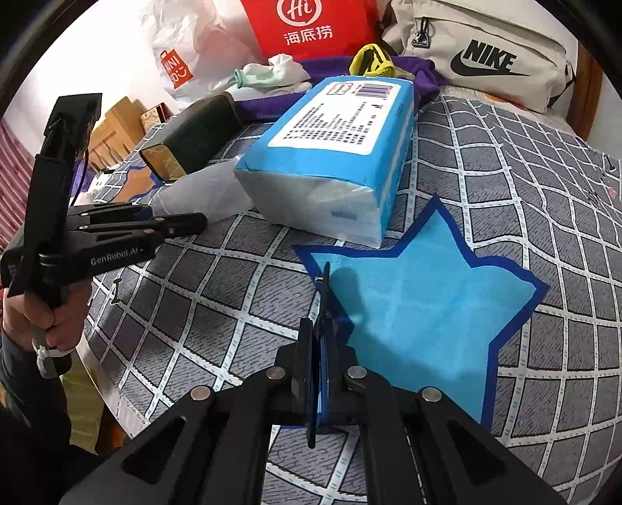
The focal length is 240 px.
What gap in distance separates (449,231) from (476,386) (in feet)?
0.32

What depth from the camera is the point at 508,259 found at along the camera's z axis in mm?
110

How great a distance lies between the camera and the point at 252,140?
0.828ft

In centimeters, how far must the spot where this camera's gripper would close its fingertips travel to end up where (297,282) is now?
3.2

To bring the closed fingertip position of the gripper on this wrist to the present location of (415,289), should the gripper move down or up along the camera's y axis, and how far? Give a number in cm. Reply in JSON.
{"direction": "up", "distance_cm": 2.3}

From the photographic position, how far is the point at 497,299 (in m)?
0.10

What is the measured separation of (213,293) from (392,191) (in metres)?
0.14

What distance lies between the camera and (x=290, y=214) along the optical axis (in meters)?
0.15

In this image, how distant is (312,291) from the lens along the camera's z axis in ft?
0.46

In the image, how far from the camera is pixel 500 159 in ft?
0.49

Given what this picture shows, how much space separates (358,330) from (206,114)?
281 mm

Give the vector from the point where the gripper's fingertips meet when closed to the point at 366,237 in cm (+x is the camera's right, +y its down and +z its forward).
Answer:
(2.9, -5.3, 1.1)

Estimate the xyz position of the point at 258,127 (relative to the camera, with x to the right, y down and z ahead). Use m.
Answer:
(-0.075, -0.178, 0.268)

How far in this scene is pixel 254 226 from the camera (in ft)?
0.58

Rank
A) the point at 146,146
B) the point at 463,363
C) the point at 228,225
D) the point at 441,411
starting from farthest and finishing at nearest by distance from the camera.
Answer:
the point at 146,146 → the point at 228,225 → the point at 463,363 → the point at 441,411

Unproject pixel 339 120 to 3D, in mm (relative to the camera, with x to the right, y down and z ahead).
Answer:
(15, -91, 131)

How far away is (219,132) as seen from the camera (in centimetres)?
25.0

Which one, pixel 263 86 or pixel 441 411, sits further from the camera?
pixel 263 86

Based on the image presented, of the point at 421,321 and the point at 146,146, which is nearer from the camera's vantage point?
the point at 421,321

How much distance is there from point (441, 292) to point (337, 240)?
7.4 cm

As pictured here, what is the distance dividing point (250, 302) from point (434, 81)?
35.2 centimetres

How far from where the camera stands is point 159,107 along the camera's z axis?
61.3 cm

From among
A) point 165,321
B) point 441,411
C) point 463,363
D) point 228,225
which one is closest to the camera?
point 441,411

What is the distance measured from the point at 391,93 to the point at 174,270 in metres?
0.22

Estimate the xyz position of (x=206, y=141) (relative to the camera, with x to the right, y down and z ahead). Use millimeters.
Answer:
(-132, -147, 239)

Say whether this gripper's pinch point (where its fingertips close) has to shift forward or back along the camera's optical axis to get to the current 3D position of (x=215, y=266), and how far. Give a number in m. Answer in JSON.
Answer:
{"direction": "forward", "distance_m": 0.036}
